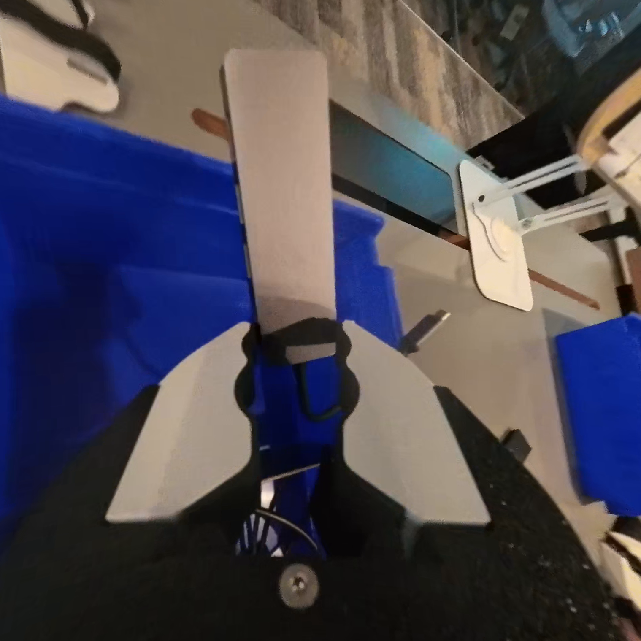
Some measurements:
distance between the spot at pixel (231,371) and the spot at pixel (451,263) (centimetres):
43.8
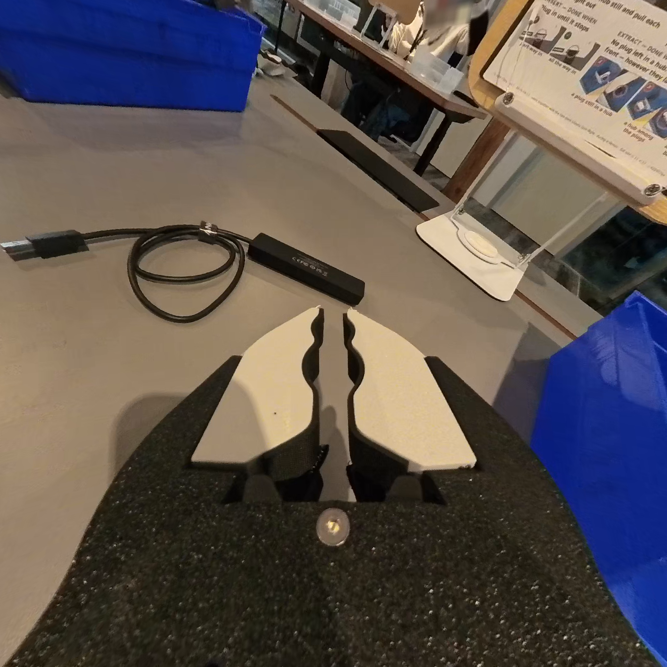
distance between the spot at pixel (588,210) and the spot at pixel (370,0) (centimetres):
195.2
